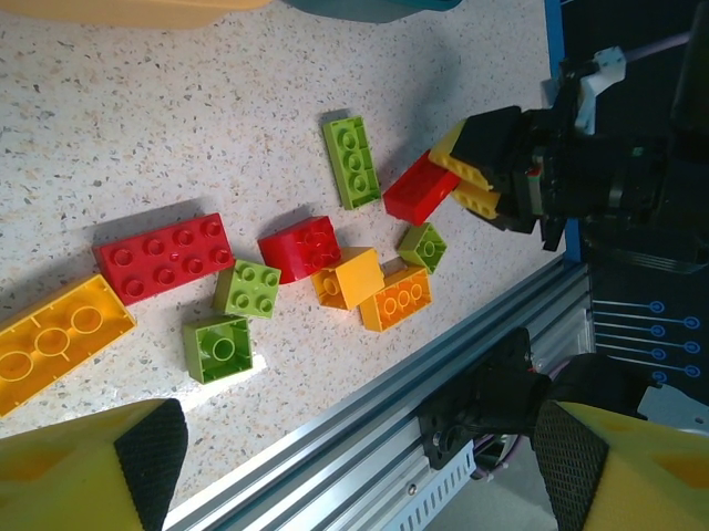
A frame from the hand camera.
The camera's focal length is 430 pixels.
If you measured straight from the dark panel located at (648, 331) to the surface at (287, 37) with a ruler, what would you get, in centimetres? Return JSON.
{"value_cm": 62}
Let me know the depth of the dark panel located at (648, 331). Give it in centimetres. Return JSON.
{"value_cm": 62}
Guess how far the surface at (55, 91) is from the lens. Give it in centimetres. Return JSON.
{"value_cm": 20}
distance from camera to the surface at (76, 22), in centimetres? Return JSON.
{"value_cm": 21}
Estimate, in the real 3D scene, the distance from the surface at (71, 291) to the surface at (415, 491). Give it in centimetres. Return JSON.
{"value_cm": 34}
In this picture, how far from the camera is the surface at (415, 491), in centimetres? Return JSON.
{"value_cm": 40}
